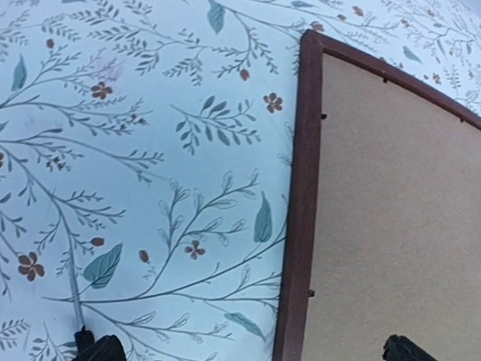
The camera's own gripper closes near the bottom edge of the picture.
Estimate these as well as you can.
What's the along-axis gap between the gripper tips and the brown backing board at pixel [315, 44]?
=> 21.3 cm
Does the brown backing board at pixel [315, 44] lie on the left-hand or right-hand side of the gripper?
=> right
